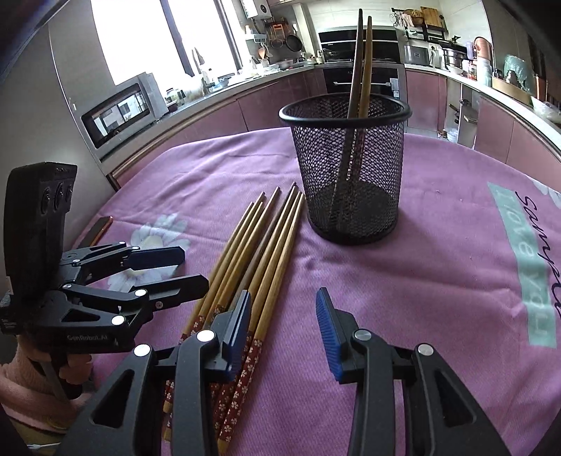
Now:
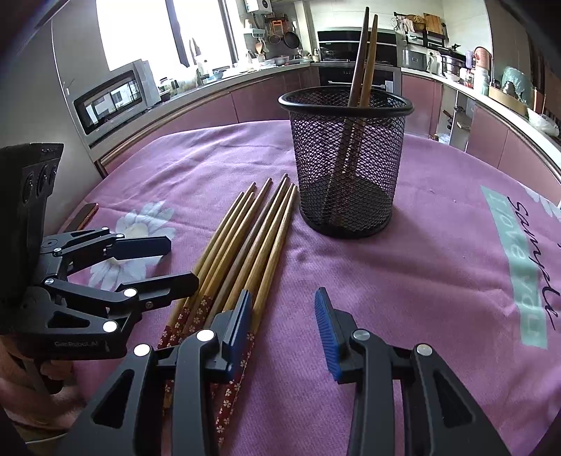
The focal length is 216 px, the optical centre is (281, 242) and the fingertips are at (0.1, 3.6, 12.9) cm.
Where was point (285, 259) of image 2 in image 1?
[294, 267]
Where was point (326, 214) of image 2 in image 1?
[332, 222]
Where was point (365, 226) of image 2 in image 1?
[371, 232]
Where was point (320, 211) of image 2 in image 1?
[326, 219]
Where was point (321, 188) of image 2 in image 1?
[326, 195]
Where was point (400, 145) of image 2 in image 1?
[401, 150]
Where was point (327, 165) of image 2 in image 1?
[329, 175]
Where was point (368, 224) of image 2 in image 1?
[374, 230]
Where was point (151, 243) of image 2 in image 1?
[165, 254]
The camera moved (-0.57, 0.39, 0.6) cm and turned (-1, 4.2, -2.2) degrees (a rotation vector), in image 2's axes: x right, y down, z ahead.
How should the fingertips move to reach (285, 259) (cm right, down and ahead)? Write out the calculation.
In image 1: (294, 267)
Lens distortion: small
Without the rotation = (294, 267) rotated by (1, -4.2, 2.2) degrees = (277, 263)
Shift in x = 277 - 285 = -8 px, too small to triangulate
Depth ≈ 15.2 cm
Right of the camera = (x - centre x) × depth / focal length = (285 - 281) × 15.2 / 216 = 0.3 cm
Down from the camera = (y - centre y) × depth / focal length = (259 - 242) × 15.2 / 216 = 1.2 cm
From the fingertips = (right, down, depth) - fingertips = (0.3, 1.2, 15.2) - (0.1, 3.6, 12.9) = (0.2, -2.4, 2.3) cm
If I closed now, would that point be between the fingertips? no
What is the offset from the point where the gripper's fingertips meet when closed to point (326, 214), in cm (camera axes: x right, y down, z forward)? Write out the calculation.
In image 1: (332, 222)
Lens distortion: small
Without the rotation = (332, 222) rotated by (1, -4.2, 2.2) degrees = (316, 220)
Shift in x = 316 - 326 = -10 px
Pixels from centre = 316 - 281 = 35 px
Depth = (focal length × move right - pixels from centre × move ahead) / shift = (216 × (-0.57) - 35 × 0.6) / (-10) = (-123.12 - 21) / (-10) = -144.12 / (-10) = 14.4 cm
Right of the camera = (x - centre x) × depth / focal length = (326 - 281) × 14.4 / 216 = 3.0 cm
Down from the camera = (y - centre y) × depth / focal length = (214 - 242) × 14.4 / 216 = -1.9 cm
From the fingertips = (right, down, depth) - fingertips = (3.0, -1.9, 14.4) - (0.1, 3.6, 12.9) = (2.9, -5.5, 1.5) cm
If I closed now, would that point be between the fingertips? no
